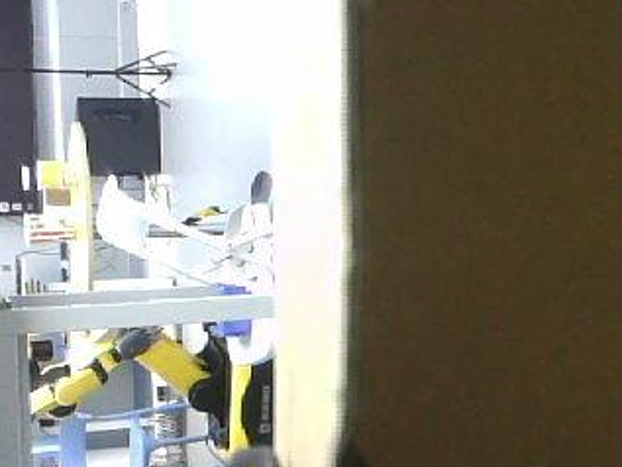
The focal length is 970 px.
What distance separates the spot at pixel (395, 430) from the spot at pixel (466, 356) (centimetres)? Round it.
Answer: Roughly 1 centimetre
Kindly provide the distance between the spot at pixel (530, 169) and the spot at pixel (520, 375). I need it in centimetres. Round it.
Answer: Roughly 2 centimetres
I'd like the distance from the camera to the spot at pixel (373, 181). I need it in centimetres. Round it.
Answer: Roughly 8 centimetres
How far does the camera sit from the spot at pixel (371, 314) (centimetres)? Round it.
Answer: Roughly 8 centimetres
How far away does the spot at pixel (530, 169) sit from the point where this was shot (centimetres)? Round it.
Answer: Roughly 8 centimetres
